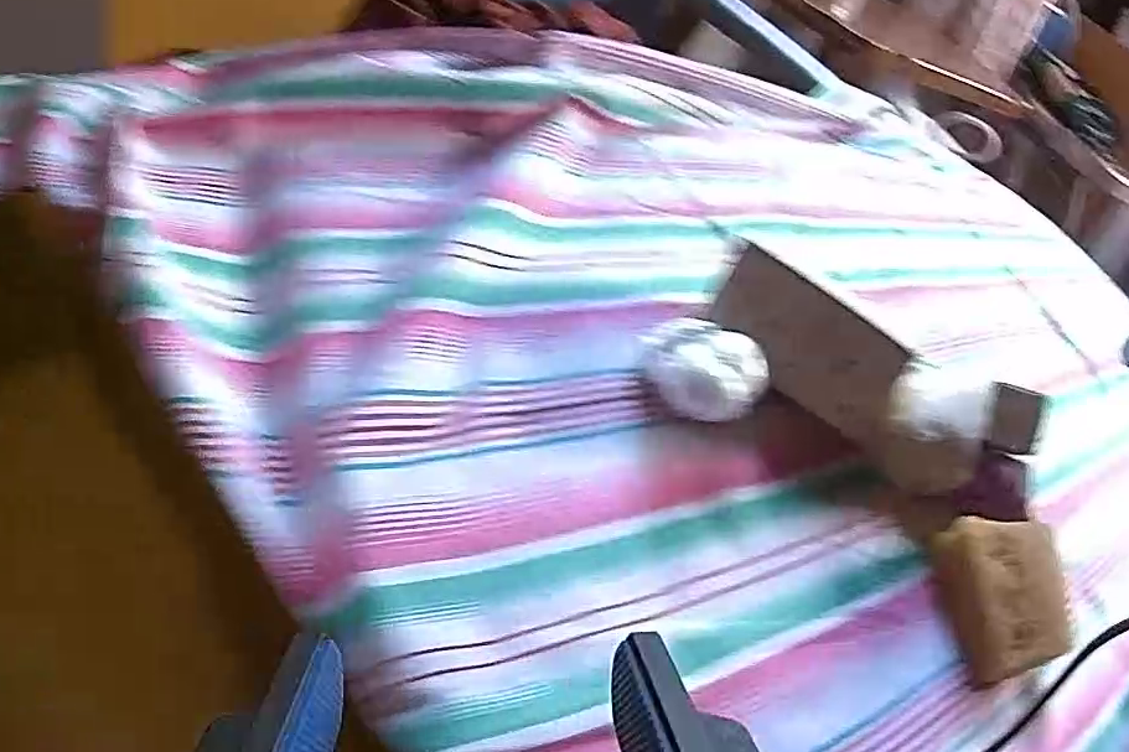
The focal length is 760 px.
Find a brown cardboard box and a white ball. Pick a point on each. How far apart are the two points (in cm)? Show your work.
Brown cardboard box: at (813, 338), depth ≈ 32.0 cm
White ball: at (703, 369), depth ≈ 29.5 cm
Difference across the image ≈ 6.5 cm
Depth difference = 32.0 - 29.5 = 2.5 cm
Distance = √(difference across the image² + depth difference²) = √(6.5² + 2.5²) = 7.0 cm
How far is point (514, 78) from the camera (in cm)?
42.4
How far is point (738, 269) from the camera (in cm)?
32.7
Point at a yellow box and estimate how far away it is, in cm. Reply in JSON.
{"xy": [21, 476], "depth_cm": 23.9}
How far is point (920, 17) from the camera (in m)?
1.228
